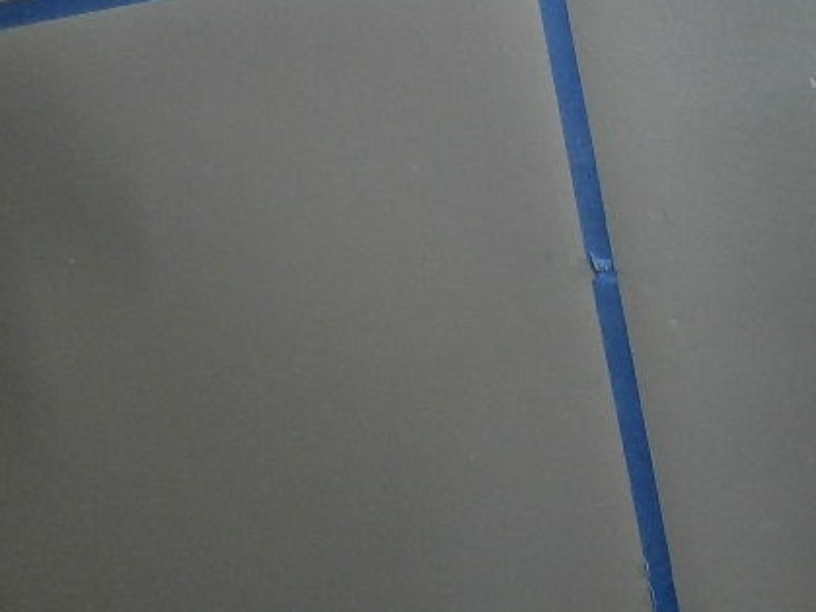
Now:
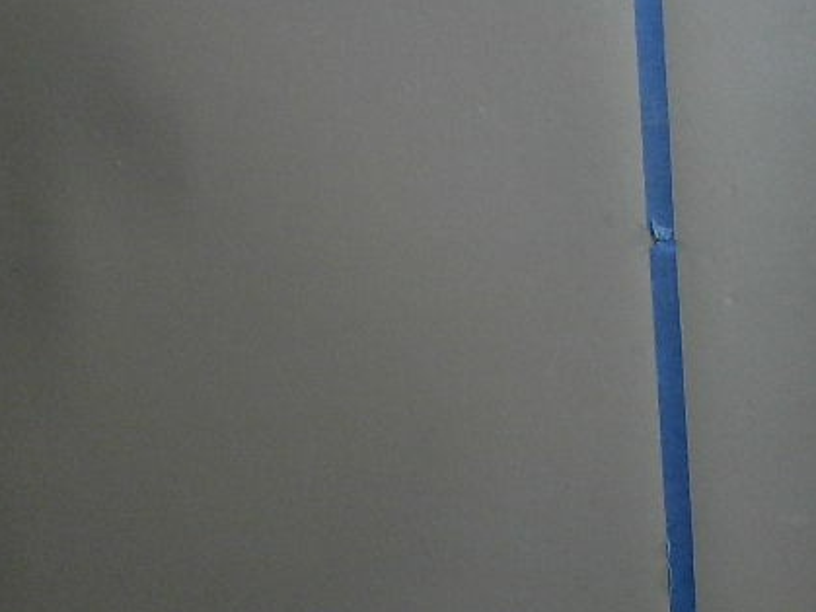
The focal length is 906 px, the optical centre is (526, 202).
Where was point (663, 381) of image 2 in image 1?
[621, 406]
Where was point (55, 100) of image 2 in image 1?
[4, 207]
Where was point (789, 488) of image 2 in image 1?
[756, 495]
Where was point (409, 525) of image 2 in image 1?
[394, 576]
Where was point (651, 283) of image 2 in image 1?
[597, 313]
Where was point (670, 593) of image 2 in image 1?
[654, 611]
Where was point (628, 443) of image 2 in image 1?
[595, 470]
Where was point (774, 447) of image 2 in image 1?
[735, 457]
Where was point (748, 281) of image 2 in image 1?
[690, 300]
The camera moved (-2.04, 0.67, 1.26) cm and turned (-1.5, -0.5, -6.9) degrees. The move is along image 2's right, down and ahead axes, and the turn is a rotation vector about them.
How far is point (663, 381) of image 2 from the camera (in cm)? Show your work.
In image 1: (621, 406)
Lens distortion: small
Without the rotation = (621, 406) rotated by (1.5, 0.5, 6.9) degrees = (605, 392)
Shift in x = 605 − 663 = -58 px
Pixels from centre = 605 − 526 = 79 px
Depth = (focal length × move right − pixels from centre × move ahead) / shift = (906 × (-2.04) − 79 × 1.26) / (-58) = (-1848.24 − 99.54) / (-58) = -1947.78 / (-58) = 33.6 cm
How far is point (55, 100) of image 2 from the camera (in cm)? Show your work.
In image 1: (4, 207)
Lens distortion: small
Without the rotation = (4, 207) rotated by (1.5, 0.5, 6.9) degrees = (18, 121)
Shift in x = 18 − 55 = -37 px
Pixels from centre = 18 − 526 = -508 px
Depth = (focal length × move right − pixels from centre × move ahead) / shift = (906 × (-2.04) − (-508) × 1.26) / (-37) = (-1848.24 − (-640.08)) / (-37) = -1208.16 / (-37) = 32.7 cm
